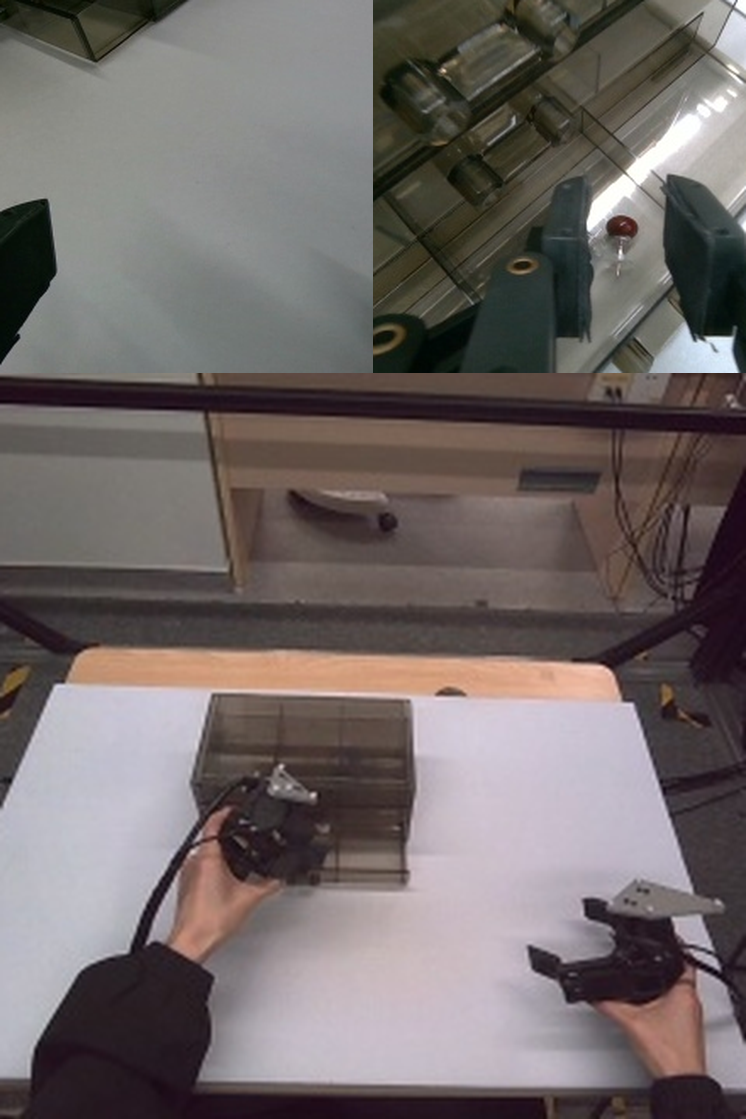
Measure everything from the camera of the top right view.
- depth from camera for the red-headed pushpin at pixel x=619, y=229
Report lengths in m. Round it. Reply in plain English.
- The red-headed pushpin at pixel x=619, y=229 sits 0.13 metres from the camera.
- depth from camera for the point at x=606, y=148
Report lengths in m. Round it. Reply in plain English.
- The point at x=606, y=148 sits 0.15 metres from the camera.
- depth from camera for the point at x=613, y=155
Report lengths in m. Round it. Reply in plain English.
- The point at x=613, y=155 sits 0.15 metres from the camera.
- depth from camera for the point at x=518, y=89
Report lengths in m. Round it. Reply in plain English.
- The point at x=518, y=89 sits 0.09 metres from the camera.
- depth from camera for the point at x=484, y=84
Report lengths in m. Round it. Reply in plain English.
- The point at x=484, y=84 sits 0.06 metres from the camera.
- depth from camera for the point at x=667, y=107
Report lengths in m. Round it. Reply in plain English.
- The point at x=667, y=107 sits 0.16 metres from the camera.
